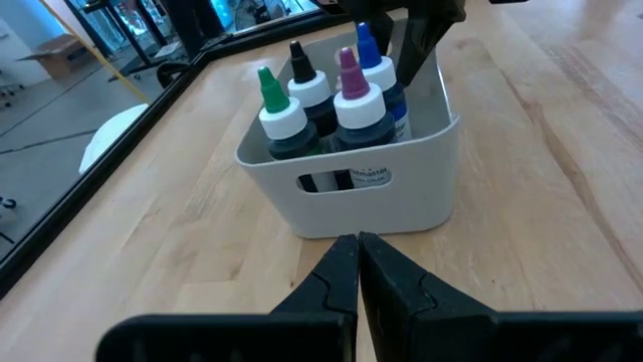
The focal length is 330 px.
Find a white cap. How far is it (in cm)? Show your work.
Pixel: (284, 124)
Opposite edges: (263, 127), (304, 111)
Size in the image = √((304 - 263)² + (127 - 111)²) = 44 px
Actual size ≈ 2.6 cm
Depth = focal length × actual size / size in the image = 330 × 2.6 / 44 = 19.5 cm
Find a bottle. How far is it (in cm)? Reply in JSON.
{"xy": [378, 68], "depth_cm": 20.2}
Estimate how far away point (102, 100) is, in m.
4.034
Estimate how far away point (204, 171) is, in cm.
37.4
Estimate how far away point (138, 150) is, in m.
0.476
